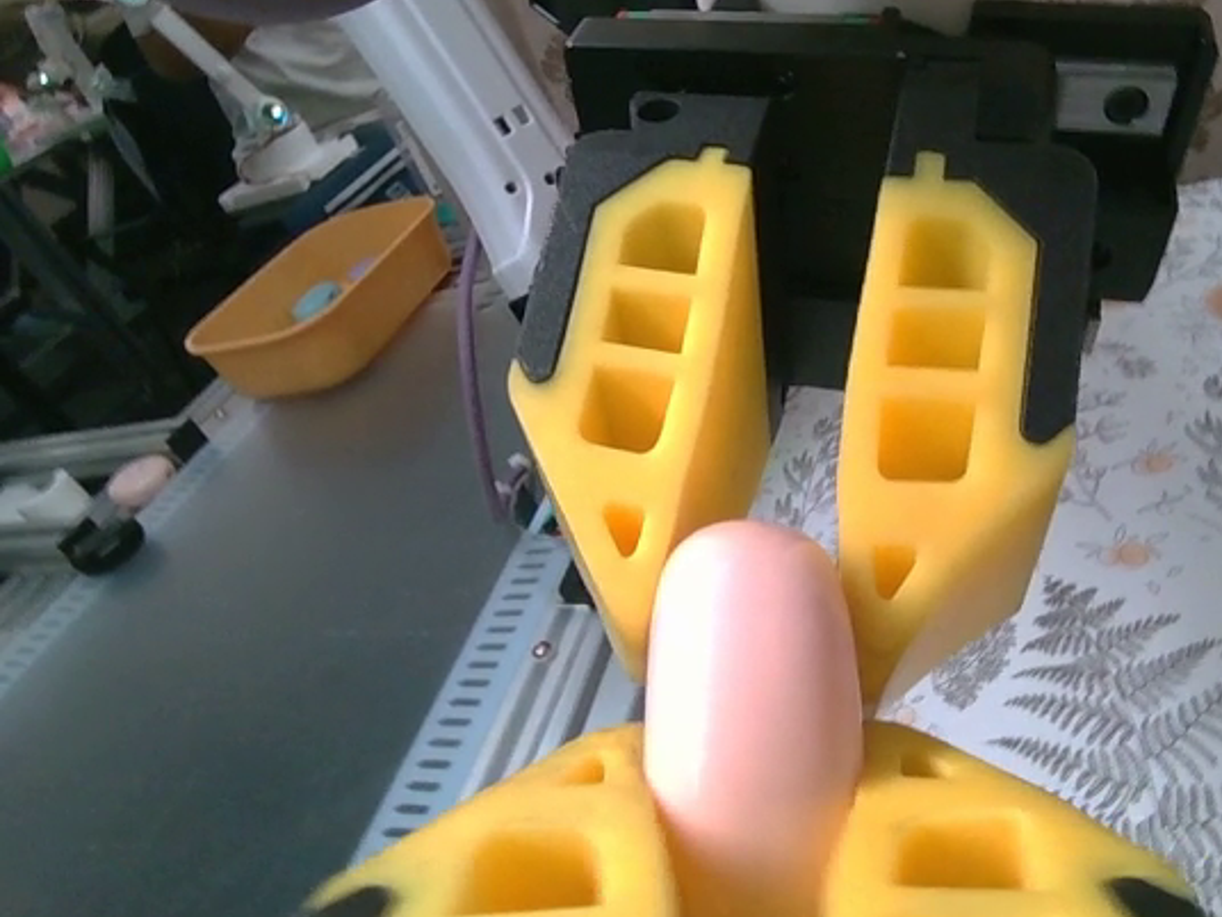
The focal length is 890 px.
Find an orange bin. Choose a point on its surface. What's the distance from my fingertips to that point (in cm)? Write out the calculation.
Where the fingertips would meet: pixel (747, 779), depth: about 9.3 cm
Orange bin: pixel (270, 354), depth: about 72.2 cm
Ahead = object depth - fingertip depth = 72.2 - 9.3 = 62.9 cm
Right of the fingertips: about -38.2 cm
Down from the fingertips: about -10.5 cm
Total distance = sqrt(ahead^2 + right^2 + down^2) = sqrt(62.9^2 + (-38.2)^2 + (-10.5)^2) = 74.3 cm
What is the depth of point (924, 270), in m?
0.11
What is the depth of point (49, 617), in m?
0.62
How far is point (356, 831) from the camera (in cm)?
39.2
